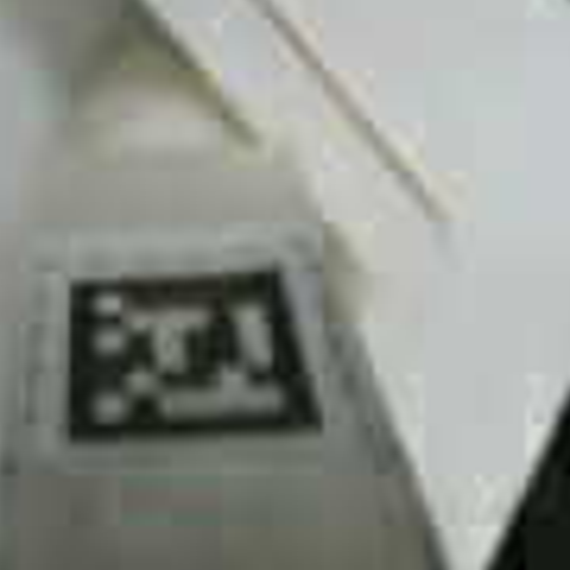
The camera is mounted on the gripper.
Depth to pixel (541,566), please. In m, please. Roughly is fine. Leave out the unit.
0.17
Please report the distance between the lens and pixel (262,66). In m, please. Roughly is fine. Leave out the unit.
0.12
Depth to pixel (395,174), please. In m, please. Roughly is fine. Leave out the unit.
0.13
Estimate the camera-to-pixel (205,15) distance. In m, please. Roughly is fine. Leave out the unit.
0.12
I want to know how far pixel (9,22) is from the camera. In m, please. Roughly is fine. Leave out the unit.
0.14
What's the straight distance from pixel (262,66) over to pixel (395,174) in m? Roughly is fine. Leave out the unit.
0.02
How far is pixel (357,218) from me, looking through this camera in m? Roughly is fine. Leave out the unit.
0.13
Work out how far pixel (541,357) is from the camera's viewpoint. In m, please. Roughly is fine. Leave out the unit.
0.13
